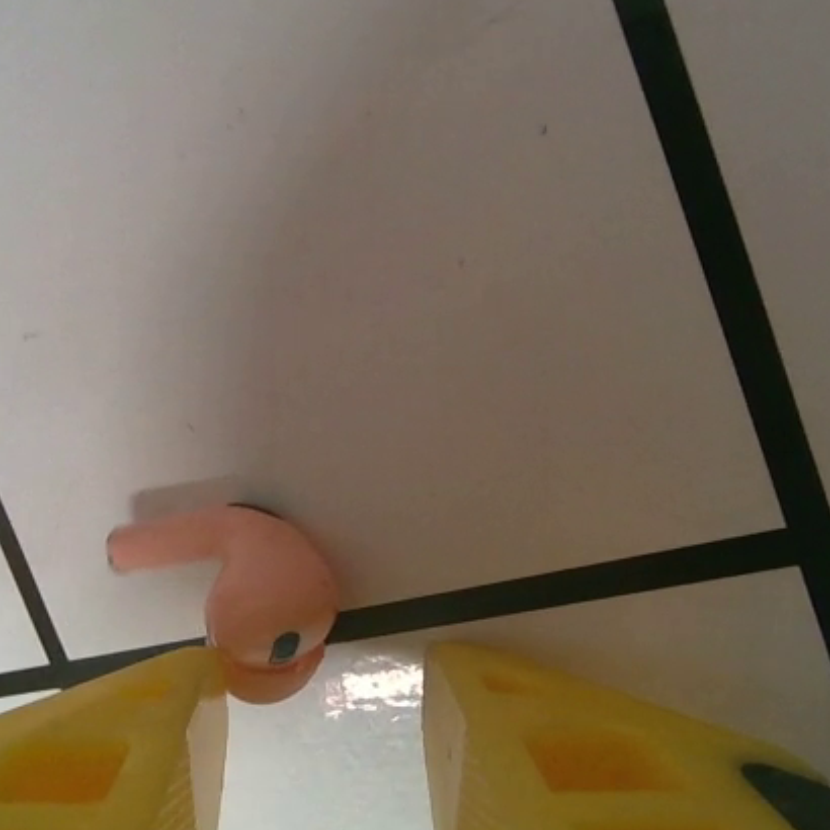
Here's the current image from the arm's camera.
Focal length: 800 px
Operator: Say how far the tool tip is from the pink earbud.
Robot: Roughly 1.1 cm.
